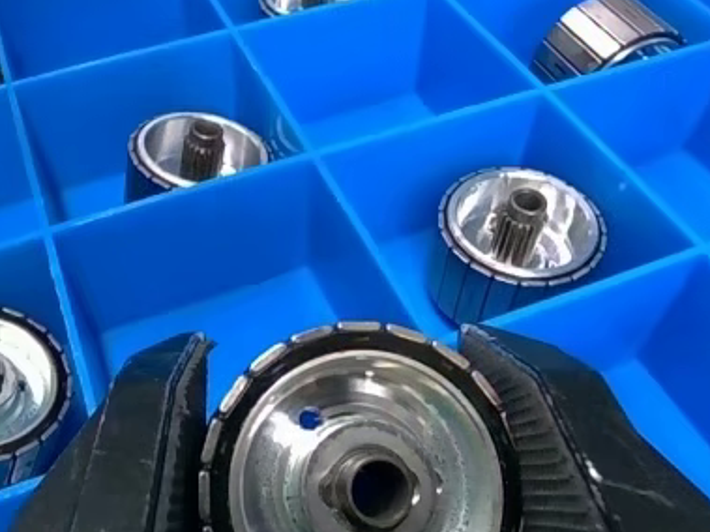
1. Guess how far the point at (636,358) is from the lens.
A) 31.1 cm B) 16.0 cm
B)
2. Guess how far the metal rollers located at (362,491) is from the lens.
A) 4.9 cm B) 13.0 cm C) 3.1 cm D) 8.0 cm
D)
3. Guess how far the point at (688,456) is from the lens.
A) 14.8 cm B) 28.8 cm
A)
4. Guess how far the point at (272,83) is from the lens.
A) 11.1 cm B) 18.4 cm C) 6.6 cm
B)
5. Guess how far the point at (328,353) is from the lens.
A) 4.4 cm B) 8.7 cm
B)
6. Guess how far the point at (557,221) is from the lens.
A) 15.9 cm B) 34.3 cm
A)
